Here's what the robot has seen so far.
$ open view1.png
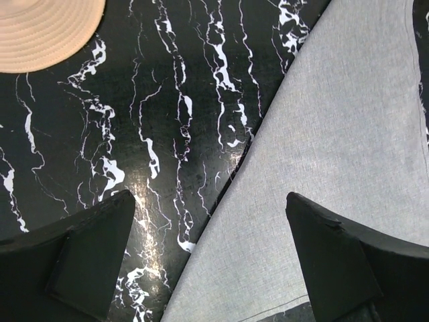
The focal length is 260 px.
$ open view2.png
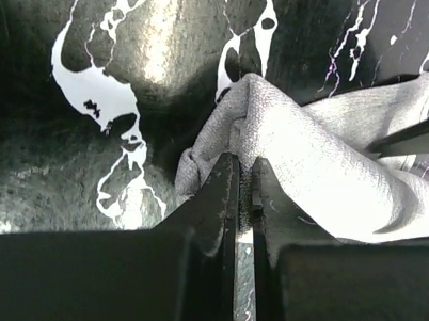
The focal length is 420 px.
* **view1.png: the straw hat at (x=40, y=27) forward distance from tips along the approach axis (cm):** 21
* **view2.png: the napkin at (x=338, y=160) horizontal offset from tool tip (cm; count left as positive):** -4
